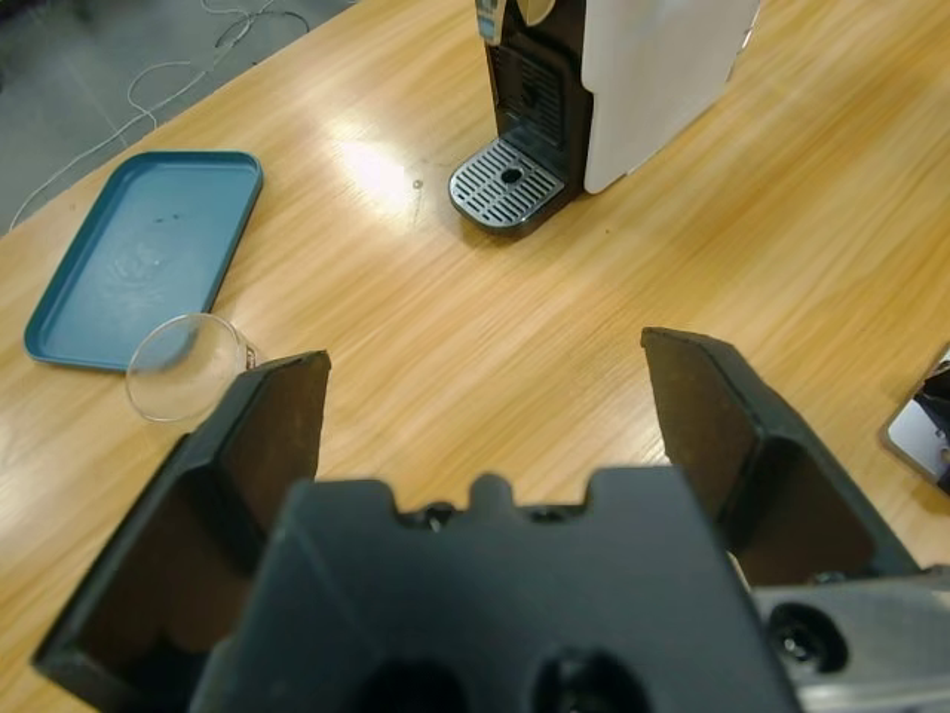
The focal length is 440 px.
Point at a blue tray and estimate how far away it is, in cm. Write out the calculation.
Position in the image: (153, 245)
Endpoints: (91, 367), (205, 153)
Size in the image = √((205 - 91)² + (367 - 153)²) = 242 px
True size ≈ 23.7 cm
Distance = focal length × true size / size in the image = 440 × 23.7 / 242 = 43.1 cm
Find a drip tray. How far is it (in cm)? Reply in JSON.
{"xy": [499, 186], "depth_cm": 37.3}
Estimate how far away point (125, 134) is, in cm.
167.0
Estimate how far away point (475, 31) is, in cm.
48.7
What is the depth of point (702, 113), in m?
0.410
